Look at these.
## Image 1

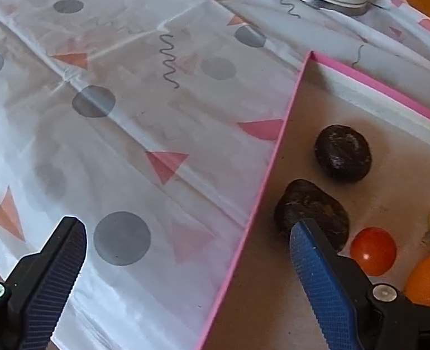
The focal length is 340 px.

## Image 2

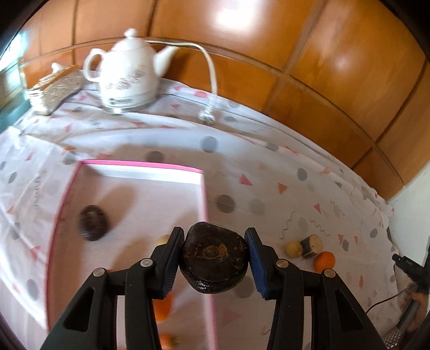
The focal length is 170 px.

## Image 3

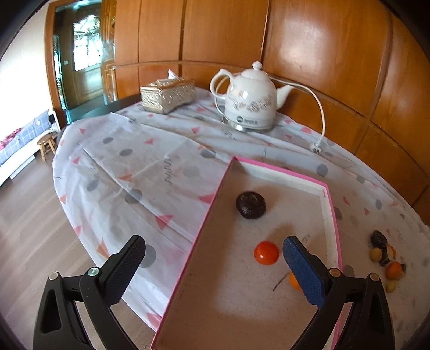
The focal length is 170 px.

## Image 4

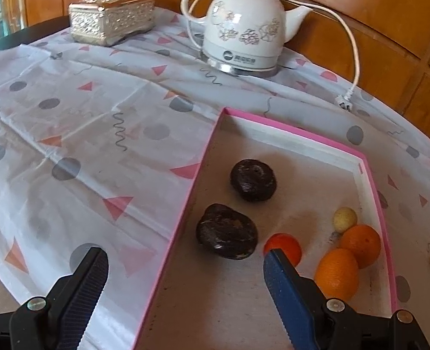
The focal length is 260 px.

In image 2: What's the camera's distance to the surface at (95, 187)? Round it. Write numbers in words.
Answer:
Nineteen centimetres.
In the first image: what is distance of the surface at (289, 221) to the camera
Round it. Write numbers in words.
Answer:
Seventeen centimetres.
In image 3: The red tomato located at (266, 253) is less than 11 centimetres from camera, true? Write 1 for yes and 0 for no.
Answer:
0
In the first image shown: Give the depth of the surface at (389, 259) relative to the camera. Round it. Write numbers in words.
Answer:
Eighteen centimetres.
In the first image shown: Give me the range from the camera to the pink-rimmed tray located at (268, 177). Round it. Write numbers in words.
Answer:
Eighteen centimetres.
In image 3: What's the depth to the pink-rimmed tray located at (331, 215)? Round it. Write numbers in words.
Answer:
Twenty centimetres.
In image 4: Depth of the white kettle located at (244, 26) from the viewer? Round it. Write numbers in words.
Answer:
Thirty-seven centimetres.
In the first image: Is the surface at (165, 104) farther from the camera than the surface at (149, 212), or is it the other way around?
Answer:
The surface at (165, 104).
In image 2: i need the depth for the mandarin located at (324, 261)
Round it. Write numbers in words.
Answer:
Twenty centimetres.
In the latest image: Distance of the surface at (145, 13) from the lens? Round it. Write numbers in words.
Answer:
Forty-eight centimetres.
